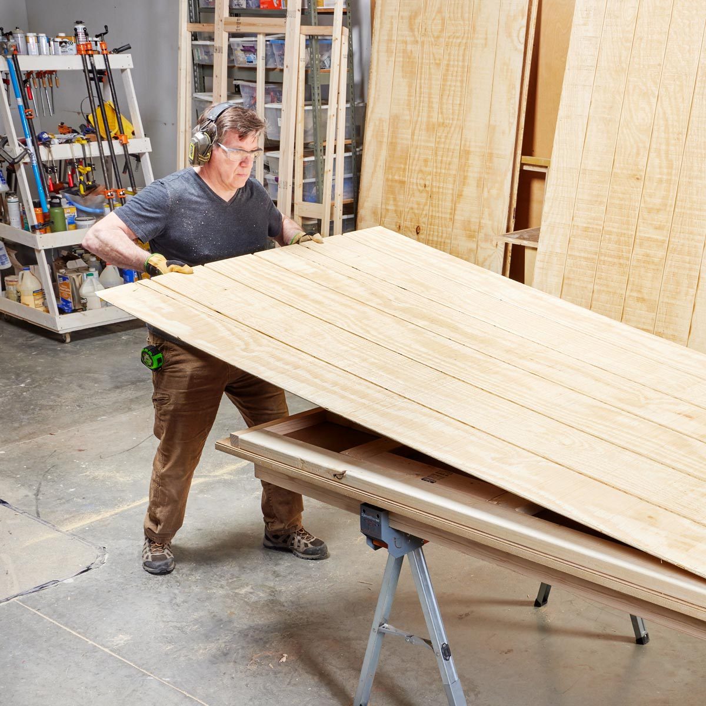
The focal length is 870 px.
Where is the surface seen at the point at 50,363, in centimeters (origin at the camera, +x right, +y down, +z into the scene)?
(-199, 7, 573)

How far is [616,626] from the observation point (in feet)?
10.1

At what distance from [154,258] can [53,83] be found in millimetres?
5649

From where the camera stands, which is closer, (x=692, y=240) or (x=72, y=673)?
(x=72, y=673)

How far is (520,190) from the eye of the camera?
5.06m

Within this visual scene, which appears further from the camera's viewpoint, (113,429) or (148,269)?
(113,429)

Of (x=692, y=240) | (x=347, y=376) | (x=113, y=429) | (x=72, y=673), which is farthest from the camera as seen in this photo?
(x=113, y=429)

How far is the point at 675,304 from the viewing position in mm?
4066

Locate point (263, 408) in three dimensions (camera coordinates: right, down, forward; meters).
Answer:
(-0.35, 0.22, 3.37)

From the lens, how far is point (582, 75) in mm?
4184

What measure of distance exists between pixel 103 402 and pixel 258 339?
2928 millimetres

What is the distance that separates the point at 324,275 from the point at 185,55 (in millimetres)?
3588

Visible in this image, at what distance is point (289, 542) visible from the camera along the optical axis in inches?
139

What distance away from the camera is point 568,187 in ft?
14.1

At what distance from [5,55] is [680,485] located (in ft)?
16.8

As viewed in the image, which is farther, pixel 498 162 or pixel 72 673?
pixel 498 162

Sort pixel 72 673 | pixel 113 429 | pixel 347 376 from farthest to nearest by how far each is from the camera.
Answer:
pixel 113 429, pixel 72 673, pixel 347 376

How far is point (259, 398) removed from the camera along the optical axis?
132 inches

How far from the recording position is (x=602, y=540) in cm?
187

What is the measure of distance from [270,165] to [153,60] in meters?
1.77

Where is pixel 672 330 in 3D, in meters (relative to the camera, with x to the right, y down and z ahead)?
(1.50, -0.11, 4.10)

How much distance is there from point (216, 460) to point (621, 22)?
2855 mm

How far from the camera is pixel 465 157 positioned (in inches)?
190
